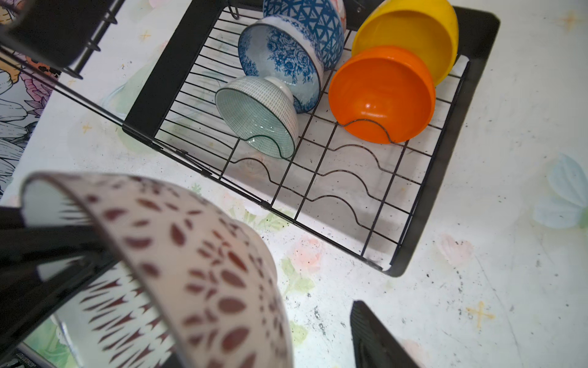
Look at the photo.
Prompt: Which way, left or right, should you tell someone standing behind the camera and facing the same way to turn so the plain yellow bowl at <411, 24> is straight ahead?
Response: Right.

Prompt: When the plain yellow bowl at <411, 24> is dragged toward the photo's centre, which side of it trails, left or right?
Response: Right.

